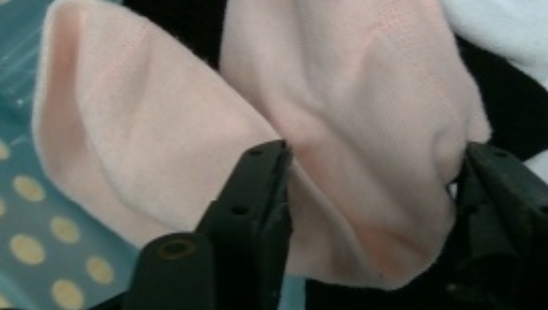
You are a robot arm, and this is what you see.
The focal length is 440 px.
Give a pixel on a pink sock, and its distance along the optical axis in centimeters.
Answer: (352, 94), 9.5 cm
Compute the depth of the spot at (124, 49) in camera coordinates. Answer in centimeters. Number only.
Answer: 10.4
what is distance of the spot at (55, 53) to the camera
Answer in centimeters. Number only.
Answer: 10.6
